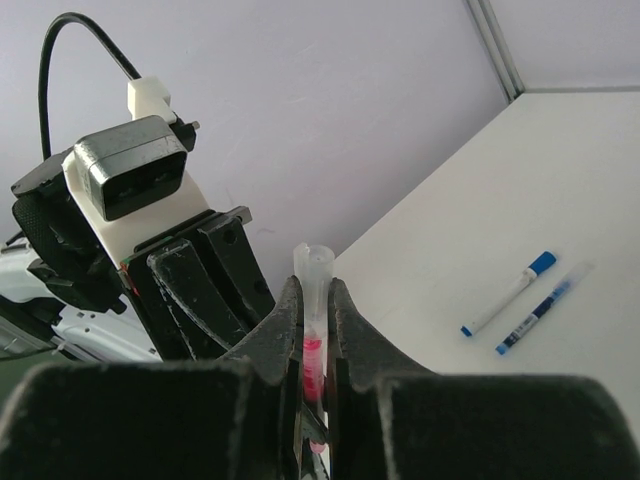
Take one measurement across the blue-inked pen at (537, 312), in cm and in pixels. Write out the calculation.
Physical size ~ 14.8 cm
Endpoints: (498, 352), (587, 263)
Size in pixels = sqrt((587 - 498)**2 + (352 - 263)**2) = 126 px
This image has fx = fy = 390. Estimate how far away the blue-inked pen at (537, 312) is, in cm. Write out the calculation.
Depth = focal length * physical size / size in pixels = 390 * 14.8 / 126 = 45.8 cm
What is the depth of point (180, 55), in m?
0.641
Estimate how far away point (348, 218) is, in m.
0.838
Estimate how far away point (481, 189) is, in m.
0.659
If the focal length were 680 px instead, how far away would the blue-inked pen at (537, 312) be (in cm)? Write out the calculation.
Depth = focal length * physical size / size in pixels = 680 * 14.8 / 126 = 79.9 cm
